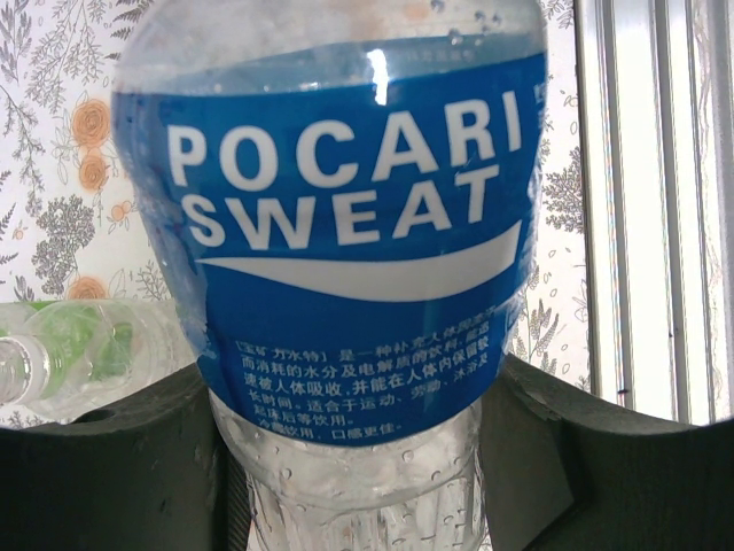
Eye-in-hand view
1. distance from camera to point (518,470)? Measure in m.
That's 0.086 metres.
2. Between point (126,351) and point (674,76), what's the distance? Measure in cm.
The distance is about 35.8 centimetres.
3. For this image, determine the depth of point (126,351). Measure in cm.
Roughly 24.4 centimetres from the viewpoint.
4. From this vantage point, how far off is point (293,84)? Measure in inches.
Roughly 2.0 inches.
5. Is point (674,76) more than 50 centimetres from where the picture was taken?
nope
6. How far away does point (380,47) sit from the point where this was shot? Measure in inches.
2.1 inches.
